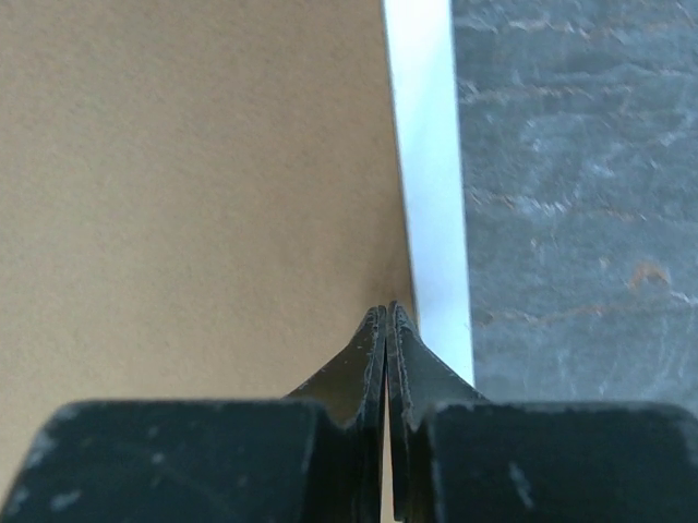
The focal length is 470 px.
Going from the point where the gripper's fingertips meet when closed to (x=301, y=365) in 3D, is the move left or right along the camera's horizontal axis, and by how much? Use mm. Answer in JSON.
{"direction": "left", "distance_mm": 29}

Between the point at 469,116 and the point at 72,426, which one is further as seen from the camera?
the point at 469,116

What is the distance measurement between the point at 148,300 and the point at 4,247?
0.140 ft

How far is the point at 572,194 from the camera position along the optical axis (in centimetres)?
17.2

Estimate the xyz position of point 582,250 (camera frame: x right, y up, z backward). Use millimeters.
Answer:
(93, 5, -180)

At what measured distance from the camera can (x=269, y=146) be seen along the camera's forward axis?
0.146 m

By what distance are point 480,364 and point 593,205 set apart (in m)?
0.078

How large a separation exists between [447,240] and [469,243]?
1.9 cm

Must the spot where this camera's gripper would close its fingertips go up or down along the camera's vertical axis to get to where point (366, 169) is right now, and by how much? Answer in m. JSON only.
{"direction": "up", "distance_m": 0.046}

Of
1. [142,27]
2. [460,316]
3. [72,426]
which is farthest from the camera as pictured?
[460,316]

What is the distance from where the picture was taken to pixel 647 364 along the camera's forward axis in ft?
0.658

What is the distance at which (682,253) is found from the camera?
0.602 ft

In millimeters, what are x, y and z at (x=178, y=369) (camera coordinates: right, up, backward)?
(-59, -38, -171)

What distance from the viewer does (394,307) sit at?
0.147 m

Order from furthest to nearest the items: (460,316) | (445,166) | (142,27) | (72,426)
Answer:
1. (460,316)
2. (445,166)
3. (142,27)
4. (72,426)

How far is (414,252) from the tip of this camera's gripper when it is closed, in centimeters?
2.6

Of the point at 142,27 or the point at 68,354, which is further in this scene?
the point at 68,354

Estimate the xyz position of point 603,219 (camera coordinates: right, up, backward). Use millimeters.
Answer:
(100, 16, -176)

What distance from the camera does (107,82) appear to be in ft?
0.444

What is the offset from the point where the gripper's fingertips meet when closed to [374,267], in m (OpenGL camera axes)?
(-0.003, 0.015, -0.013)

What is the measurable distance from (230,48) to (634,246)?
0.164 meters

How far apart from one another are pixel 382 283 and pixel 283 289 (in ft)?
0.111

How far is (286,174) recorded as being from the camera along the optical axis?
0.149 meters

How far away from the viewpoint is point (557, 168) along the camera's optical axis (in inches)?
6.61

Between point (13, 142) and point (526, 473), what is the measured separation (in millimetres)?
159

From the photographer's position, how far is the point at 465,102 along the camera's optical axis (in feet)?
0.518

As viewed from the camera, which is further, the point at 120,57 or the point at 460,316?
the point at 460,316
